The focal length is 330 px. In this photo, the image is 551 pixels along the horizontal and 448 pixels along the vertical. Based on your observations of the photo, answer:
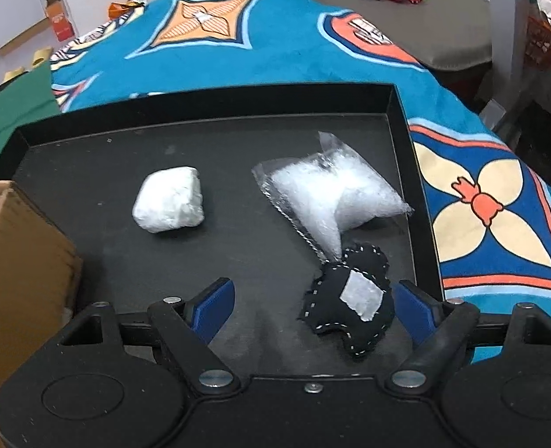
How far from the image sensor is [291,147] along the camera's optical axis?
0.249 meters

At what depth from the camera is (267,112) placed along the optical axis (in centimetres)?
26.3

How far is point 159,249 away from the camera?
8.68 inches

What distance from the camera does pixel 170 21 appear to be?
16.19 inches

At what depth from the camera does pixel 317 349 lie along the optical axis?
0.179 meters

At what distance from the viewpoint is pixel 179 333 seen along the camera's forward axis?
0.252 feet

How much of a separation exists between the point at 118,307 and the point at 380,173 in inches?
8.26

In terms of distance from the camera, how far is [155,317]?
0.084m

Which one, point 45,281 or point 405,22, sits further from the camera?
point 405,22

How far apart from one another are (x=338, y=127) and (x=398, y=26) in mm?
301

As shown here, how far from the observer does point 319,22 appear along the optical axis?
0.353m

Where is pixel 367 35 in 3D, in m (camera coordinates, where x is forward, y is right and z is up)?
(0.332, 0.105, 0.223)

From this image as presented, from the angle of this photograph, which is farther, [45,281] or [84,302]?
[84,302]

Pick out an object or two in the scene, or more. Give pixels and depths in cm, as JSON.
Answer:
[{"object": "white soft block", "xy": [170, 199], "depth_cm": 20.4}, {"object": "black stitched felt toy", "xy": [350, 302], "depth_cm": 16.6}, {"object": "blue patterned blanket", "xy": [489, 196], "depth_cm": 21.1}, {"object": "black tray", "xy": [216, 108], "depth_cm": 26.3}]

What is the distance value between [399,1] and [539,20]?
0.887ft

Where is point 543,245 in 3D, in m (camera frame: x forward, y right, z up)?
(0.187, 0.201, -0.020)

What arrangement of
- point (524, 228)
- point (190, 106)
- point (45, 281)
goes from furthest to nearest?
1. point (190, 106)
2. point (524, 228)
3. point (45, 281)

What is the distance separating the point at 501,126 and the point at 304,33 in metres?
0.427
